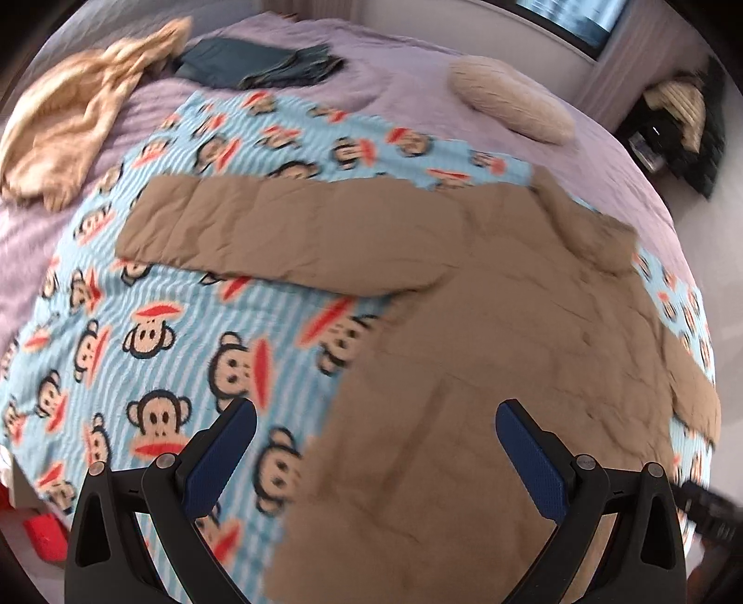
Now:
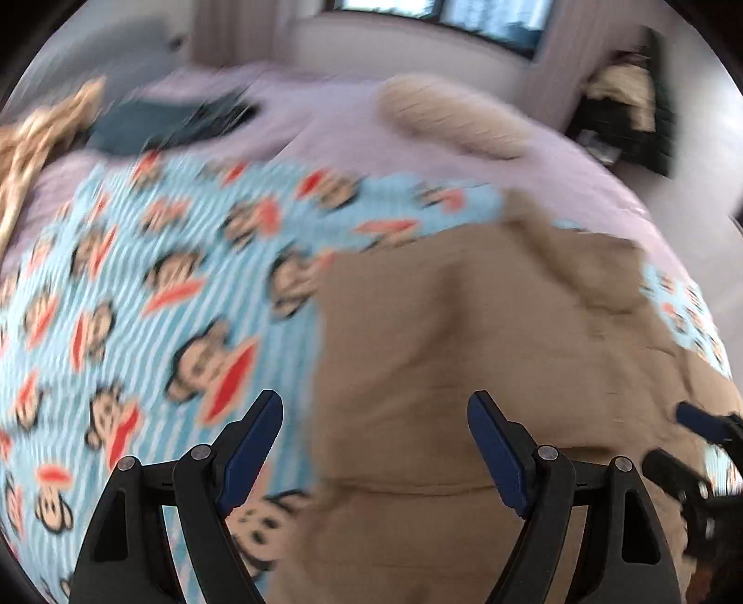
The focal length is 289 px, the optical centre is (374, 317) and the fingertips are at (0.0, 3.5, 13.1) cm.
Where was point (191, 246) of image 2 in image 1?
[308, 160]
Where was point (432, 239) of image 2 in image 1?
[477, 187]
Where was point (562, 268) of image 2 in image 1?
[564, 225]
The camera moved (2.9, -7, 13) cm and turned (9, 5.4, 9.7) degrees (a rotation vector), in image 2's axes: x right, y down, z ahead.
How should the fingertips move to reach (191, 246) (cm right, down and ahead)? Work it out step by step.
Match in image 1: (308, 160)
Lens distortion: too large to triangulate
Depth by eye ≈ 24.9 cm
Right of the camera ≈ -19.0 cm
Down from the camera ≈ -7.4 cm
From the fingertips = (right, down, depth) − fingertips = (-19.0, -7.4, 24.9) − (0.0, 3.5, 13.1) = (-19.0, -10.9, 11.8) cm
Is that point where the fingertips would close? no
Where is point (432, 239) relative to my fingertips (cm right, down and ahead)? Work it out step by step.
Match in image 1: (477, 187)
Lens distortion: too large to triangulate
Depth by eye ≈ 25.4 cm
Right of the camera ≈ 5.3 cm
Down from the camera ≈ -7.1 cm
From the fingertips = (right, down, depth) − fingertips = (5.3, -7.1, 25.4) − (0.0, 3.5, 13.1) = (5.3, -10.6, 12.3) cm
Is that point where the fingertips would close? no
